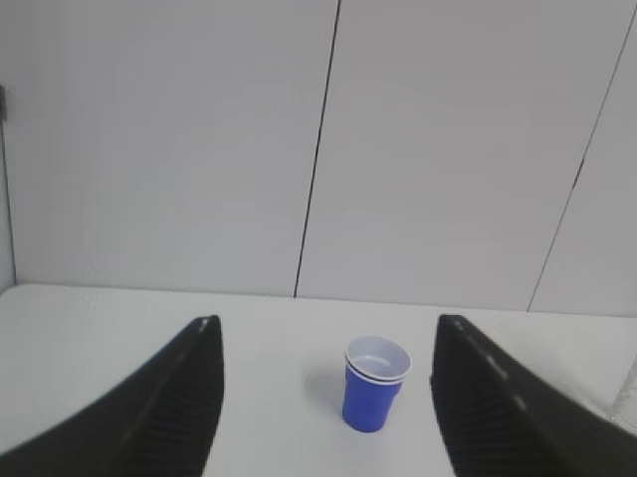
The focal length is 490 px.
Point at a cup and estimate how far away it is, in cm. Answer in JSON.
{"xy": [376, 363], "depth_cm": 56.5}
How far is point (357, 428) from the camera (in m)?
0.543
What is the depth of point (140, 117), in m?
0.641
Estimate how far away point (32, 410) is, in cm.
50.2
